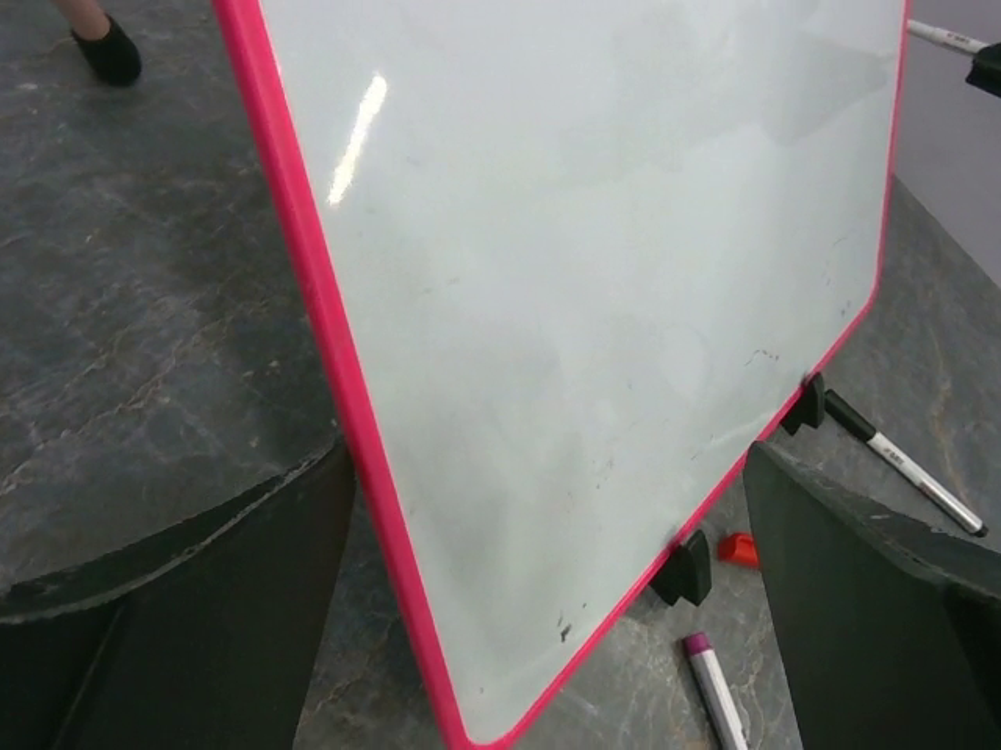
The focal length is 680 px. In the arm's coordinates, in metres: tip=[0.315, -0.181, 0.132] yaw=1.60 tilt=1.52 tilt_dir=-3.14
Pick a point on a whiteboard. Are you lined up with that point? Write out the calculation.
Whiteboard: pixel (577, 175)
Going straight down, the gripper lands at: (480, 533)
Gap right in the picture: about 0.001 m
Gap up in the picture: about 0.081 m
Picture right, in the arm's axes = (cos(yaw), sin(yaw)) = (cos(1.60), sin(1.60)) = (-0.029, 1.000)
Picture up, in the arm's axes = (-sin(yaw), cos(yaw)) = (-1.000, -0.029)
Move = gap right * picture right + gap up * picture up = 0.001 * (-0.029, 1.000) + 0.081 * (-1.000, -0.029) = (-0.081, -0.001) m
Target = tip + move = (0.315, -0.181) + (-0.081, -0.001) = (0.234, -0.182) m
Distance to move = sqrt((-0.081)^2 + (-0.001)^2) = 0.081 m
Lined up (within 0.02 m)? 0.081 >= 0.02, so no
